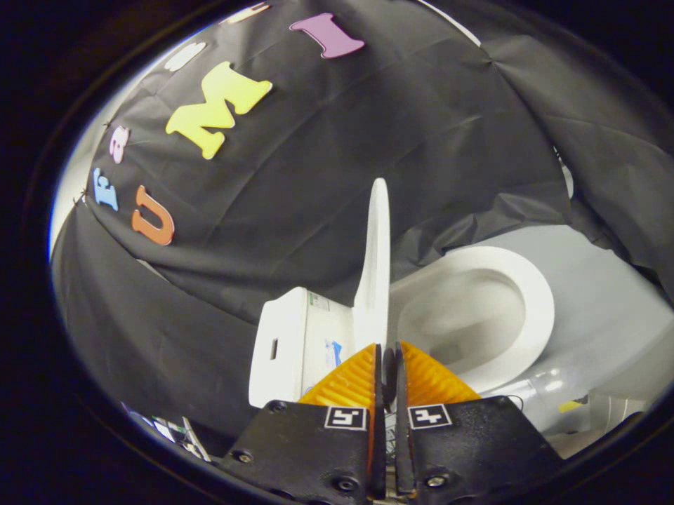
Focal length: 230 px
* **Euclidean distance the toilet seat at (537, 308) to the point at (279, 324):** 55 cm
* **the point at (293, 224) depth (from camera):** 96 cm
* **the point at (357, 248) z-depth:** 106 cm
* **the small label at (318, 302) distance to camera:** 57 cm
